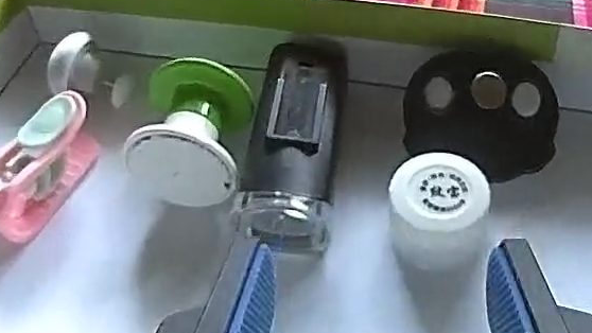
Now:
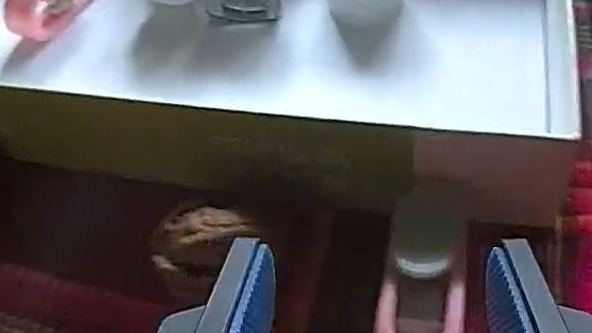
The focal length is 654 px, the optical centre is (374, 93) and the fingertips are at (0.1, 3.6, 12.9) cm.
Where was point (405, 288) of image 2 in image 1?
out of view
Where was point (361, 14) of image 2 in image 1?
[433, 256]
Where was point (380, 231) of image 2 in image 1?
out of view
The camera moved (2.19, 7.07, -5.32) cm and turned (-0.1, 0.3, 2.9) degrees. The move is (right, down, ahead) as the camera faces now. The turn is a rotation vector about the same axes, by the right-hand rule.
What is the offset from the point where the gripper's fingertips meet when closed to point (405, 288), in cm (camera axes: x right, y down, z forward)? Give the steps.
In image 1: out of view, so can't triangulate
Estimated depth ~ 13.6 cm
Right of the camera ~ 0.7 cm
Down from the camera ~ 4.2 cm
From the fingertips = (right, down, depth) - fingertips = (0.7, 4.2, 13.6) - (0.1, 3.6, 12.9) = (0.6, 0.6, 0.7) cm
Between the fingers? maybe
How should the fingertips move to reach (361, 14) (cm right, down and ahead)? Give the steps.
In image 1: (433, 256)
Lens distortion: small
Corrected for the turn = (433, 256) rotated by (0.1, -0.3, -2.9) degrees = (438, 252)
Disparity in y = 252 - 14 = 238 px
Pixels from centre = 252 - 93 = 159 px
Depth = (focal length * move down - pixels from centre * move ahead) / disparity = (654 * 7.07 - 159 * (-5.32)) / 238 = (4623.78 - (-845.88)) / 238 = 5469.66 / 238 = 23.0 cm
Right of the camera = (x - centre x) * depth / focal length = (361 - 374) * 23.0 / 654 = -0.5 cm
Down from the camera = (y - centre y) * depth / focal length = (14 - 93) * 23.0 / 654 = -2.8 cm
From the fingertips = (right, down, depth) - fingertips = (-0.5, -2.8, 23.0) - (0.1, 3.6, 12.9) = (-0.6, -6.4, 10.1) cm
Between the fingers? no
